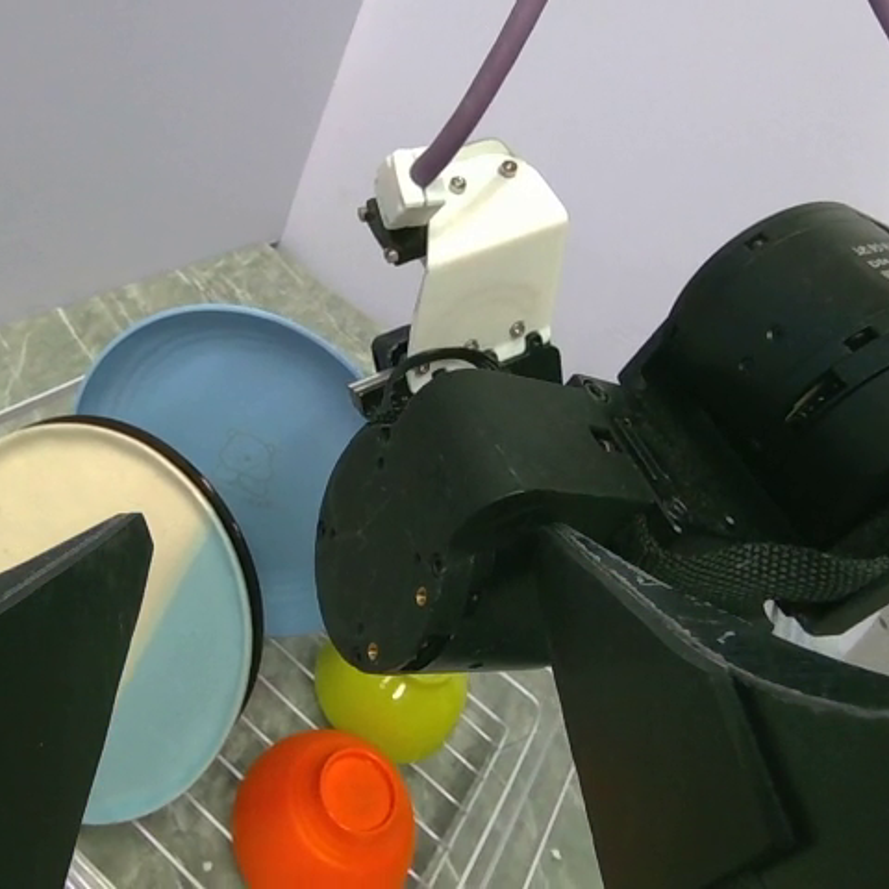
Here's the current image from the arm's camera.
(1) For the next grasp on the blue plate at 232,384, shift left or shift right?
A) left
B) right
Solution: A)
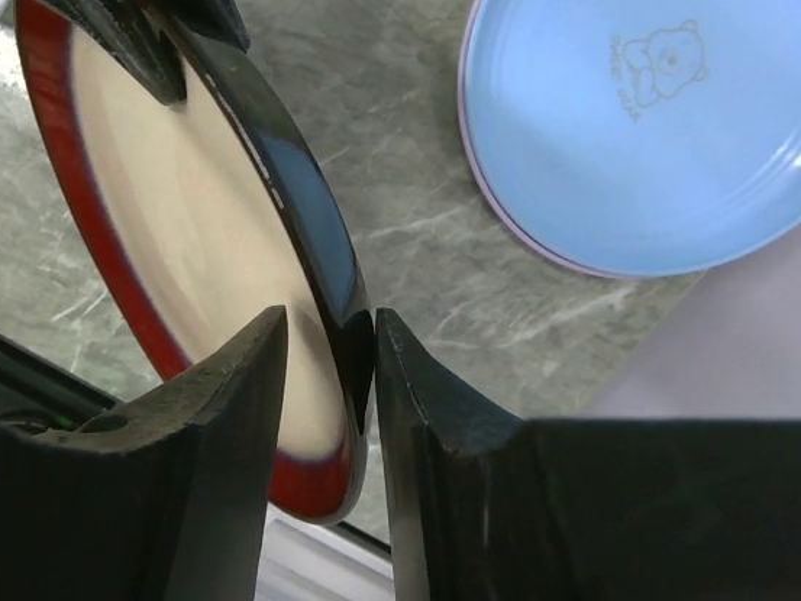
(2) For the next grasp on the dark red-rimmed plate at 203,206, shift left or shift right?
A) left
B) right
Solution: A)
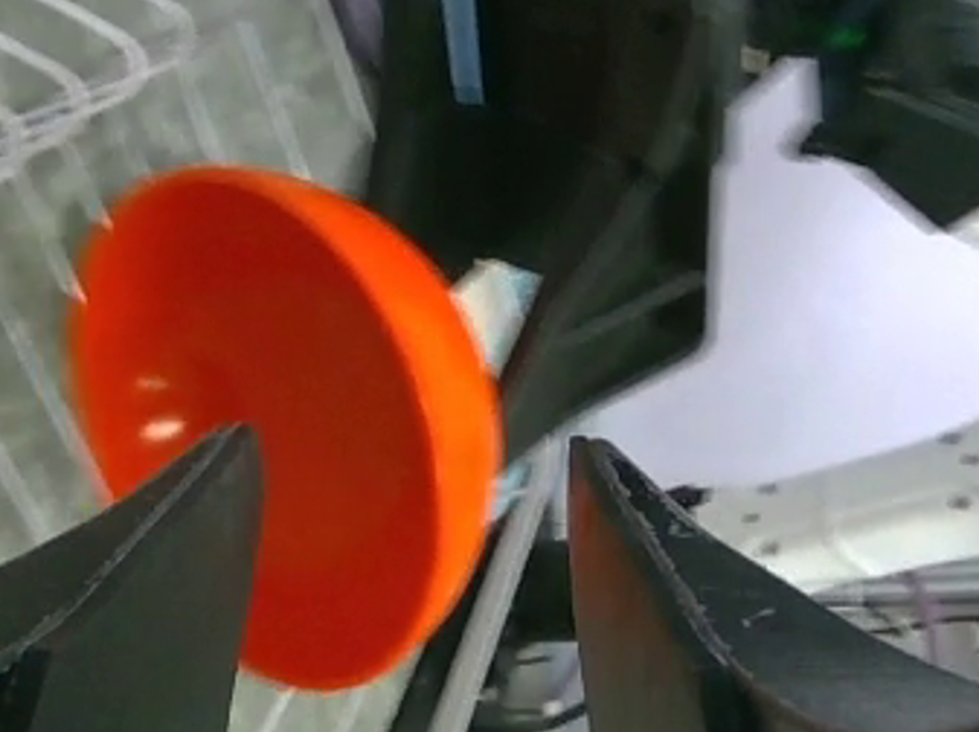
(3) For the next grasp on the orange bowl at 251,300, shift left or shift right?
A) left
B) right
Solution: A)
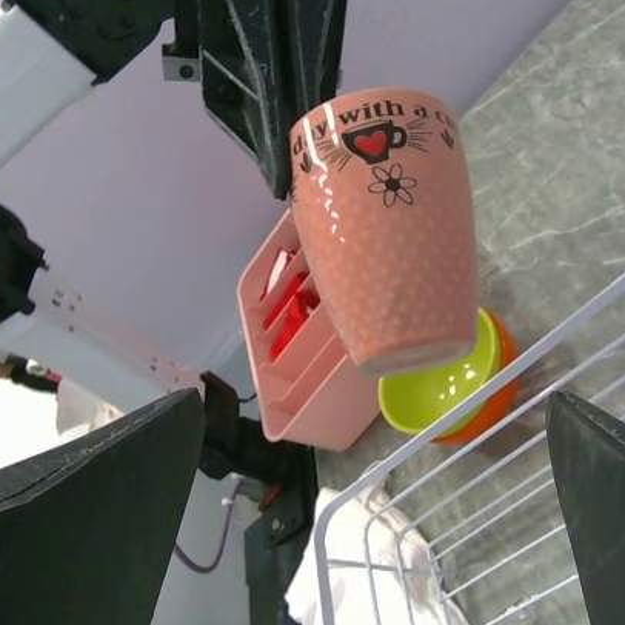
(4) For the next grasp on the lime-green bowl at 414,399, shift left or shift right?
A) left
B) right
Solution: B)
